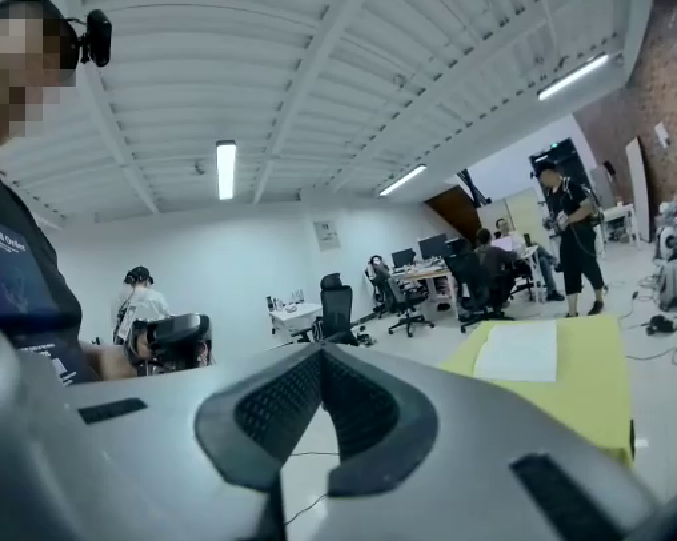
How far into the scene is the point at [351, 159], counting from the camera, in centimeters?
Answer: 321.6
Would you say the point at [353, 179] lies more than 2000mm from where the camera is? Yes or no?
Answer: yes
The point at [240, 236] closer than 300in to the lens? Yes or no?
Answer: yes
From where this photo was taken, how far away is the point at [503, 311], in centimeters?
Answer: 232.8
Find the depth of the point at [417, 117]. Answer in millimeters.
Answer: 2148
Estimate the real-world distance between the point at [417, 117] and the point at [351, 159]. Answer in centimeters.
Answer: 135.3
